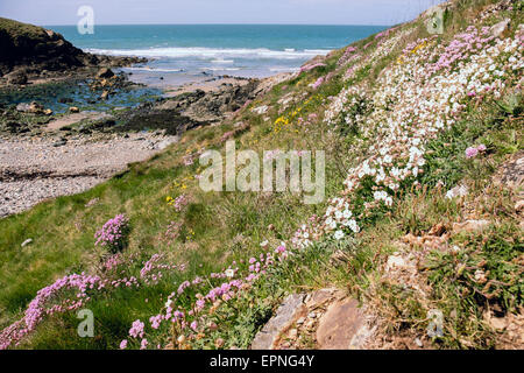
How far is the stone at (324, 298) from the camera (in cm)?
287.9
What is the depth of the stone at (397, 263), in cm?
272.5
